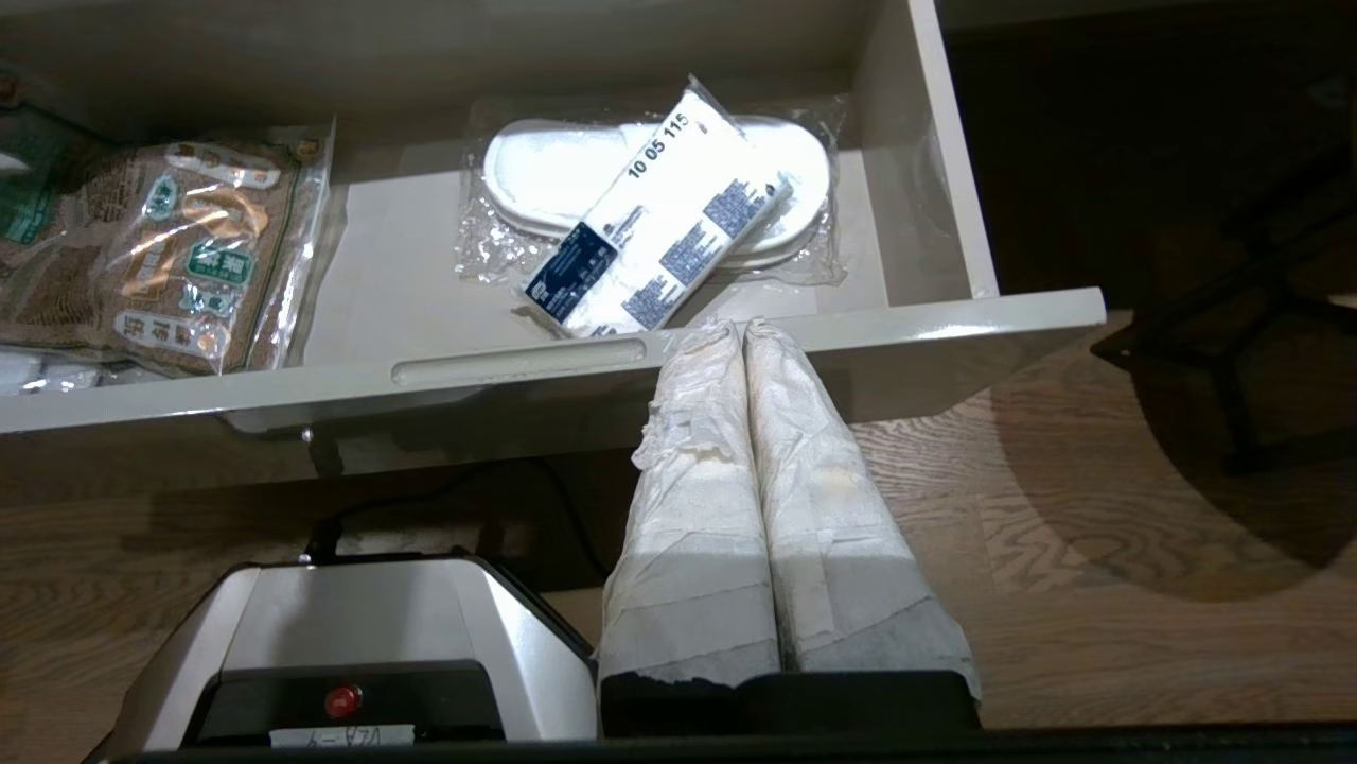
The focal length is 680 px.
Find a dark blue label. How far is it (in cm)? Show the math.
Location: (558, 288)
Edge pixels: (543, 307), (599, 236)
Size in the image = sqrt((599 - 543)^2 + (307 - 236)^2) = 90 px
Physical size ≈ 6.4 cm
Distance = focal length * physical size / size in the image = 680 * 6.4 / 90 = 48.4 cm
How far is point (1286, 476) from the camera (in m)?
0.864
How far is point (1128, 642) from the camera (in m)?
0.814
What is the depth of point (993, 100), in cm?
93.8
